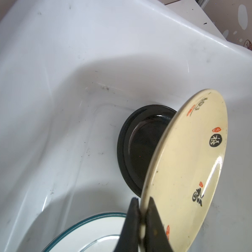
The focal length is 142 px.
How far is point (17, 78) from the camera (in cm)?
9.5
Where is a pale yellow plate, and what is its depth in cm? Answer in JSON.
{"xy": [187, 166], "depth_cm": 14.9}
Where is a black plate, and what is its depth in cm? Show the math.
Position in the image: (137, 148)
Opposite edges: (123, 178), (155, 104)
Size in the image = sqrt((155 - 123)^2 + (178 - 104)^2) = 81 px
Physical size: about 12.5 cm
Distance = focal length * physical size / size in the image = 142 * 12.5 / 81 = 21.9 cm
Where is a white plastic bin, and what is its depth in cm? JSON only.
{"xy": [50, 87], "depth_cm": 14.1}
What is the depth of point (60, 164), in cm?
19.7
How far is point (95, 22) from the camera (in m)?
0.159
